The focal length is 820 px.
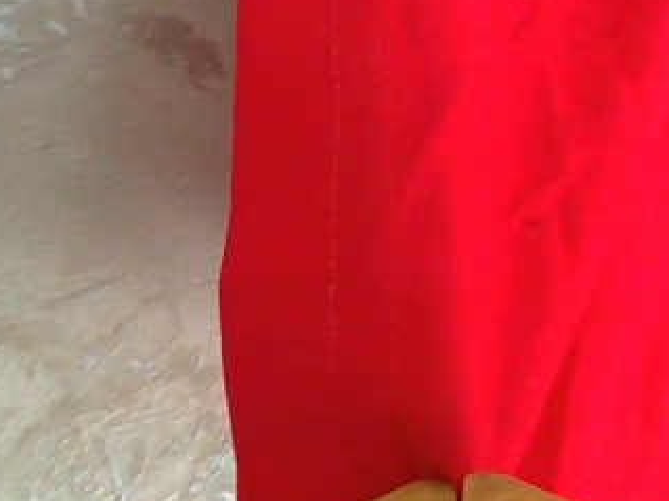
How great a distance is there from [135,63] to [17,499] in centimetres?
8.3

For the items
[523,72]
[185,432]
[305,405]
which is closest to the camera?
[305,405]

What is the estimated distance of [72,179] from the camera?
0.521 ft

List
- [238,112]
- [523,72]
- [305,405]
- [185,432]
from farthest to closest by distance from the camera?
[523,72] → [185,432] → [238,112] → [305,405]

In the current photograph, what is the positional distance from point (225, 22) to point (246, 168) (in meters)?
0.042

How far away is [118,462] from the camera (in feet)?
0.540

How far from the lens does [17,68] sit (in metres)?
0.154

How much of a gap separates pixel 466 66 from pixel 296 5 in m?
0.046

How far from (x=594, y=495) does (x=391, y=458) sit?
0.413 feet

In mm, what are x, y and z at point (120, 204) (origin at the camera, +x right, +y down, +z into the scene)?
(-40, -9, 162)

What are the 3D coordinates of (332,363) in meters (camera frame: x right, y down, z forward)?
(0.000, 0.017, 0.123)

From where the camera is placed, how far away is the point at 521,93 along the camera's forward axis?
0.624 feet

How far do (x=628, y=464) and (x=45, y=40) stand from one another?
174mm

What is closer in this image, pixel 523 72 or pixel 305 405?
pixel 305 405

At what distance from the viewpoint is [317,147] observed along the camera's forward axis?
5.58 inches

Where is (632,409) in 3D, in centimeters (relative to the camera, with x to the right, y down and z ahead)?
(8.0, 4.3, 21.3)

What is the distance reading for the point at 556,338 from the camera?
196 mm

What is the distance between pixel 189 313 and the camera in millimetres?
169

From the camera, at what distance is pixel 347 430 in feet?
0.377

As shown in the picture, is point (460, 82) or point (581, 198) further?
point (581, 198)

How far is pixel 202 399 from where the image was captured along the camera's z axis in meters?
0.171

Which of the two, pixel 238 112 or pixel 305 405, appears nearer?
pixel 305 405
